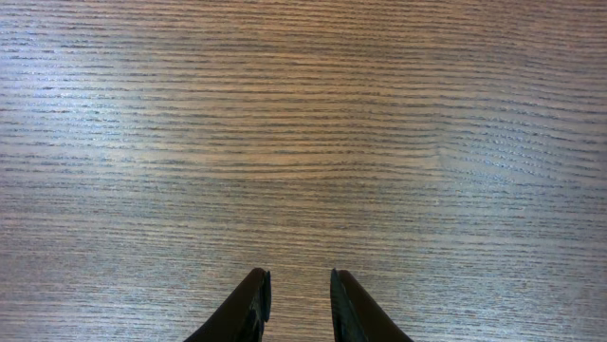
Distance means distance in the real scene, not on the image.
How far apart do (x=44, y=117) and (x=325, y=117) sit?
117 millimetres

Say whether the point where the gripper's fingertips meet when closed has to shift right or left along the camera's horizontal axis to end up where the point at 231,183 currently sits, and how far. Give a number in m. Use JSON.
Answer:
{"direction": "left", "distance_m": 0.029}

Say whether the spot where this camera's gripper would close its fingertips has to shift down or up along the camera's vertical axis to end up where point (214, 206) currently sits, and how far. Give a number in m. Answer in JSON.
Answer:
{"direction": "up", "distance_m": 0.019}

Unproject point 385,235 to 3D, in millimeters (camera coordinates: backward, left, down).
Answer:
(-134, -37, 28)

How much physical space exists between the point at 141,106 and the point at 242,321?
103 mm

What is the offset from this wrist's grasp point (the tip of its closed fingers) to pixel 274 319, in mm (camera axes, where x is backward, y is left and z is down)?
(-42, 11, 32)

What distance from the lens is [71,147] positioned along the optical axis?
0.128 m

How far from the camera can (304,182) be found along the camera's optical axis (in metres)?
0.131

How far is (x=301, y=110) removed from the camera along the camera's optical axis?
12.9cm

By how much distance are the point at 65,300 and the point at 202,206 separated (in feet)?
0.244

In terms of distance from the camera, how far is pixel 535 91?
129 mm

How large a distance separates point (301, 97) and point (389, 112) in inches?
1.48

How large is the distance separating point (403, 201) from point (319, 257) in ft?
0.144

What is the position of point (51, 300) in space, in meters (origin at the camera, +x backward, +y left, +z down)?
(-0.134, 0.110, 0.057)

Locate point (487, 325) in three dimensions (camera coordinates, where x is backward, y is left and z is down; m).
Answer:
(-0.139, -0.085, 0.071)

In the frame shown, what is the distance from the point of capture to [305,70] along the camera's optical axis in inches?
5.00

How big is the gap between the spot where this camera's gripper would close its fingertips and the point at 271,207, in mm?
43

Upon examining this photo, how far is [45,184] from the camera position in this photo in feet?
0.424

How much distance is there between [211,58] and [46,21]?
6.8cm

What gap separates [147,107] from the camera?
12.7cm

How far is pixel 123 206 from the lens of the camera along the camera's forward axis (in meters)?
0.131

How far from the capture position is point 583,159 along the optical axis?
13.2 cm
